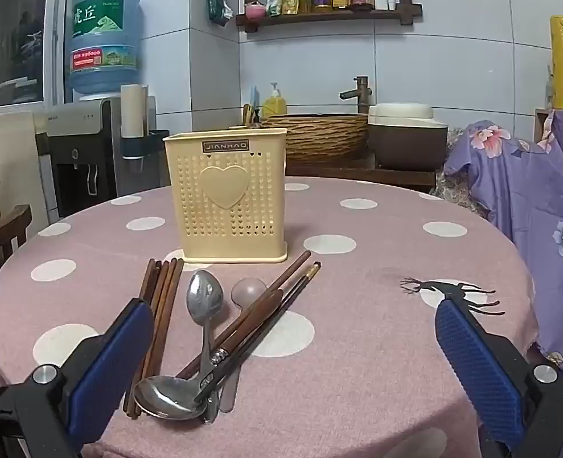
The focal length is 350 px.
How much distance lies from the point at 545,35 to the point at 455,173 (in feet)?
2.91

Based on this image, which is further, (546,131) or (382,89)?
(382,89)

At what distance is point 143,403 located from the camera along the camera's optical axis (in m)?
0.19

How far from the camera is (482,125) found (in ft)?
2.94

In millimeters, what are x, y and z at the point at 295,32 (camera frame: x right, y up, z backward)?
(53, 820, -1305)

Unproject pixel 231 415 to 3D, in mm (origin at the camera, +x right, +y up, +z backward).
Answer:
(-33, -122, -204)

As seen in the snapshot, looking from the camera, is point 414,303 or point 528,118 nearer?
point 414,303

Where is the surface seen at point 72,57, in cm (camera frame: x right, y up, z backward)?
(-72.1, 56.2, -93.0)

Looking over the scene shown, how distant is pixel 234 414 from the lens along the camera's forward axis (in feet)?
0.67

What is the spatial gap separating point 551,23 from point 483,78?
38.8 cm

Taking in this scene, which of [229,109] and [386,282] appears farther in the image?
[229,109]

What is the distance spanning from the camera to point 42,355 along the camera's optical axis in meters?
0.24

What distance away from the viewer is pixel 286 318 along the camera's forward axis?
1.026 ft

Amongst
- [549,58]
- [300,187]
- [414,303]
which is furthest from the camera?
[549,58]

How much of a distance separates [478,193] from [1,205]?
1454 mm

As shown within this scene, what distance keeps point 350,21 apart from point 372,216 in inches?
41.15

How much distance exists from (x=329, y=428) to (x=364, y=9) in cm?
134.5

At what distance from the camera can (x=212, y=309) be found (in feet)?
0.99

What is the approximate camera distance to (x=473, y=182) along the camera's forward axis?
831 mm

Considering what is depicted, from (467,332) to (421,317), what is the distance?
0.750 feet

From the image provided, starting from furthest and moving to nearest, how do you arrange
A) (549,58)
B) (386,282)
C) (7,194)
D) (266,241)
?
(549,58) → (7,194) → (266,241) → (386,282)

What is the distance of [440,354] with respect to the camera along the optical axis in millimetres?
244

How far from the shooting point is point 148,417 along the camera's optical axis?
0.648 feet
